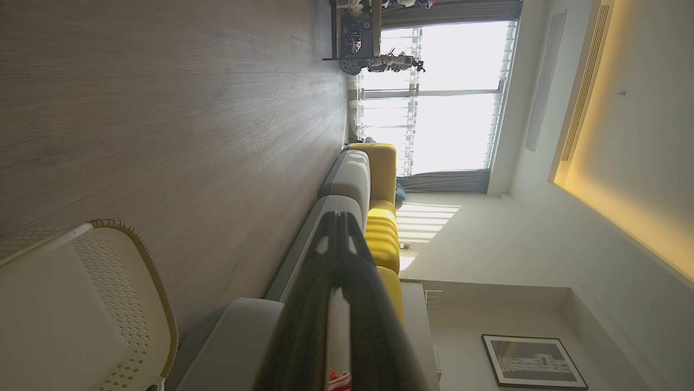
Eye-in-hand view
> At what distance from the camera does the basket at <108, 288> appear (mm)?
365 mm from the camera.
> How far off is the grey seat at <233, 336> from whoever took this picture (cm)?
Looks like 59 cm.
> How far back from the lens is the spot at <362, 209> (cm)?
Somewhere near 204 cm.
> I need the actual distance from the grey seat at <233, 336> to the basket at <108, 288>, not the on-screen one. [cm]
They're about 31 cm apart.
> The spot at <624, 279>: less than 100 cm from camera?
No
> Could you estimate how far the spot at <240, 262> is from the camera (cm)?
93 cm, roughly.
